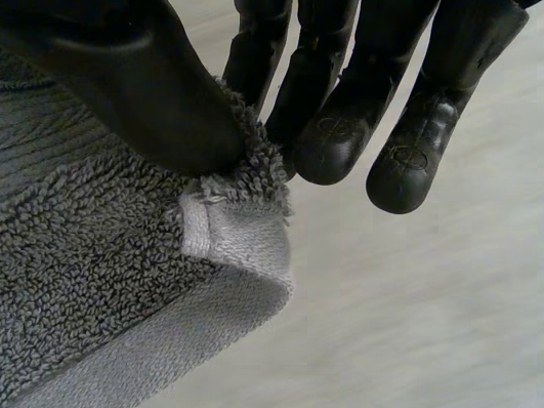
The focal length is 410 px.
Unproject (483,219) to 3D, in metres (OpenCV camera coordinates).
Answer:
(0.277, 0.021, 0.527)

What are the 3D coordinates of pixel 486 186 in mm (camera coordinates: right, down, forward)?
(281, -23, 528)

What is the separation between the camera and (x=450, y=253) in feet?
1.72

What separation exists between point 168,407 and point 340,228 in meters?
0.31

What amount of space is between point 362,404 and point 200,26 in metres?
0.54

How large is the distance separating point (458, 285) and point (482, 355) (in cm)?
9.8

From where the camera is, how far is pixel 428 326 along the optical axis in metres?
0.52

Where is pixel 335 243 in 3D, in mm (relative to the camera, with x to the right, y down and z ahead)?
(82, 51, 520)

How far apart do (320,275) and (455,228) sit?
0.617 ft

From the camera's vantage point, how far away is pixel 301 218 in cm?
52.3

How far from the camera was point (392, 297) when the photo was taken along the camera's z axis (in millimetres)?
521

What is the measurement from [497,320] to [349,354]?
0.659ft

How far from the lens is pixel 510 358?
524 mm

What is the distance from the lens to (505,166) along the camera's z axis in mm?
529

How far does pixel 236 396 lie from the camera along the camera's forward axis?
1.639 feet

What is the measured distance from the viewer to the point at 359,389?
51.2 cm

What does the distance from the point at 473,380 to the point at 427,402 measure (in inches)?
2.66

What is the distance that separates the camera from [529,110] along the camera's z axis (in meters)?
0.53
